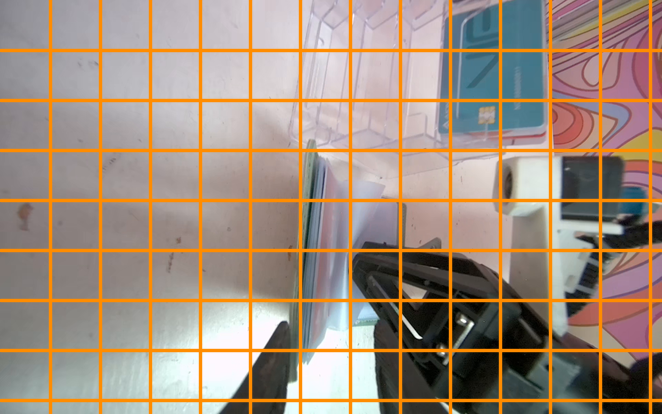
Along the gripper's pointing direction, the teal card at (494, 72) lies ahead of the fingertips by 10 centimeters.
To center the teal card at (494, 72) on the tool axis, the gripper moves 10 centimeters to the right and 9 centimeters up.
